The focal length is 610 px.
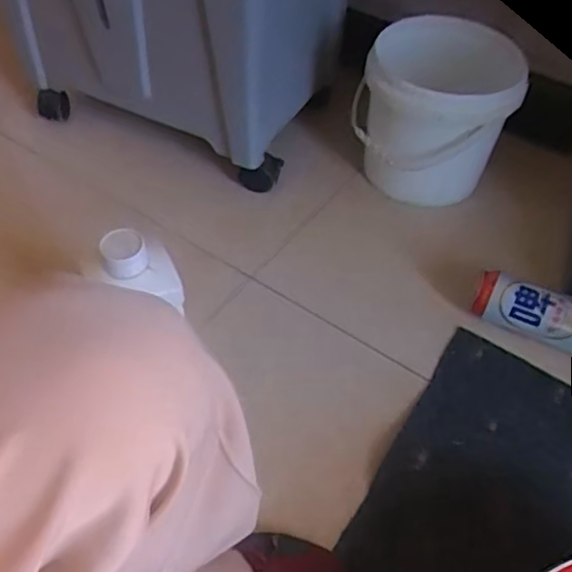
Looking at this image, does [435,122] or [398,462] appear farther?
[435,122]

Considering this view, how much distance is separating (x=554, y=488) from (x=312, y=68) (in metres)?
0.827

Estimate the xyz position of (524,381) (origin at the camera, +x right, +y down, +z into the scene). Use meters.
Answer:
(0.288, 0.116, 0.740)

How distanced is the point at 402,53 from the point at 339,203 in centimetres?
24.8

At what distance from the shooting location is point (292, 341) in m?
0.812

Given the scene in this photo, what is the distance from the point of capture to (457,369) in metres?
0.744

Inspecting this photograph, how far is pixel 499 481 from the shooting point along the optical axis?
663mm

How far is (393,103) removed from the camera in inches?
34.91

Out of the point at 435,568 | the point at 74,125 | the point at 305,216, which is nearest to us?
the point at 435,568

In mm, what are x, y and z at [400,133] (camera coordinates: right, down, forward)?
(164, -218, 873)

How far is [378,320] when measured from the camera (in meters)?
0.927

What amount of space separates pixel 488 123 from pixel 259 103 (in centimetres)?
51.2

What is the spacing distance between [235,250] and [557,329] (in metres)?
0.469

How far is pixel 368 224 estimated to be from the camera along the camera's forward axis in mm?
937

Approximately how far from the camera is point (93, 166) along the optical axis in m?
1.027

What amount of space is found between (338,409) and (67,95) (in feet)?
2.245

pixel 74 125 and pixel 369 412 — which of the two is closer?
pixel 369 412

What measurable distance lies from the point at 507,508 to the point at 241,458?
43.8 cm

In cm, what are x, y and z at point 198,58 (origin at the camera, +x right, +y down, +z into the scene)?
(-14.9, -38.8, 104.5)

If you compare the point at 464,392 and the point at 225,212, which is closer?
the point at 464,392

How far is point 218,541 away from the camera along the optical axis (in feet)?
1.332

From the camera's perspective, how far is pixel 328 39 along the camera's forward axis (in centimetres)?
109.5

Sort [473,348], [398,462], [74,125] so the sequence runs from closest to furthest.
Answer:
[398,462] < [473,348] < [74,125]
